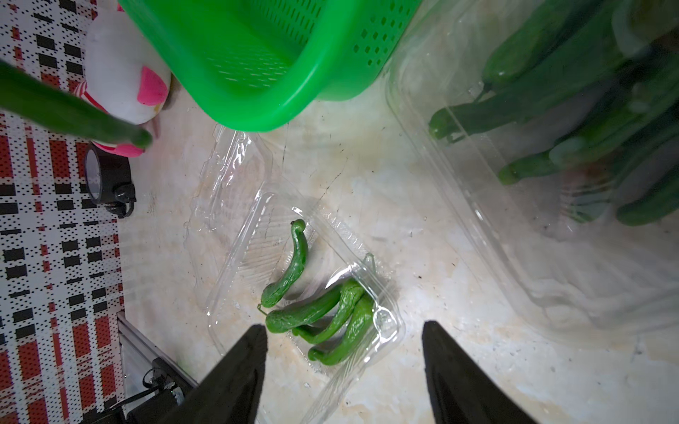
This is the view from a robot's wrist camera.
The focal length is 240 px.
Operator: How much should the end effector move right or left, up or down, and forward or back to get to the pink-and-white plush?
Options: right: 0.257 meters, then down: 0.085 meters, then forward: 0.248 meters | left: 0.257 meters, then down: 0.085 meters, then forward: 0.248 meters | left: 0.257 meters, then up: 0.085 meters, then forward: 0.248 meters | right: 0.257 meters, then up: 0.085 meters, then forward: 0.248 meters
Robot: left: 0.257 meters, then up: 0.085 meters, then forward: 0.248 meters
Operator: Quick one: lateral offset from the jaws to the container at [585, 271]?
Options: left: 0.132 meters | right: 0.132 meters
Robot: right: 0.132 meters
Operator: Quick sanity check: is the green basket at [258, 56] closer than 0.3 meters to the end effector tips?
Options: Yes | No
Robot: Yes
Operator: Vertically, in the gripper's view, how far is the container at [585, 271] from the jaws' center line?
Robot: Up: 0.002 meters
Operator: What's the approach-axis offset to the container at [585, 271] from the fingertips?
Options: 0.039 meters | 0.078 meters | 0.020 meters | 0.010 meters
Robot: 0.039 meters
